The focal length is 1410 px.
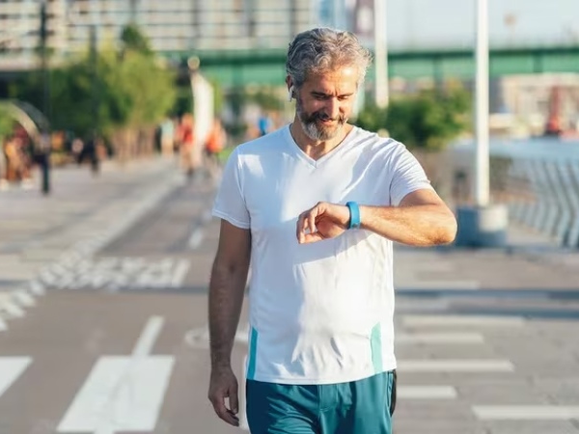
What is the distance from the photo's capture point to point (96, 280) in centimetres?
1681

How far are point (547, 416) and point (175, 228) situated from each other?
1772 centimetres

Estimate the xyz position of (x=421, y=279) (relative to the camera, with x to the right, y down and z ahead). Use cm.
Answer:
(157, 74, 1682)

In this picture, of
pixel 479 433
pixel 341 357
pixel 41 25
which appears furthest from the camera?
pixel 41 25

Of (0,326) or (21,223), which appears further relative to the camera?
(21,223)

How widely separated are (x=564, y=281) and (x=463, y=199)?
1598 cm

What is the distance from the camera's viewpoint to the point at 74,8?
129 ft

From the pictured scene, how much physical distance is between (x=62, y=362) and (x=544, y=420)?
159 inches

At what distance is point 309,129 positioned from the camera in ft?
12.8

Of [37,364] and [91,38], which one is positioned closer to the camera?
[37,364]

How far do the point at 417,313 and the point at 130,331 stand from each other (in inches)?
114

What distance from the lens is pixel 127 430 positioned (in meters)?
8.22

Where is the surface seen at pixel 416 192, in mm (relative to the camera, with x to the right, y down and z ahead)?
(349, -68, 3883)

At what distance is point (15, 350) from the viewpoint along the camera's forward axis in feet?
37.5

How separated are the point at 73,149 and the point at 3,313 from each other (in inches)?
2186

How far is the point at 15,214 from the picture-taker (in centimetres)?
2929

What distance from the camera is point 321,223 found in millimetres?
3658

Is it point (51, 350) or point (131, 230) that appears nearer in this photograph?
point (51, 350)

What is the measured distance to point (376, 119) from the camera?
31.9 metres

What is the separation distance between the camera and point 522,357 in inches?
430

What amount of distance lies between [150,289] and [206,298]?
1021mm

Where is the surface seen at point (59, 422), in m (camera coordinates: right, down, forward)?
(-1.39, 1.25, 8.50)

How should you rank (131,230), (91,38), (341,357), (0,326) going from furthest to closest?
(91,38), (131,230), (0,326), (341,357)
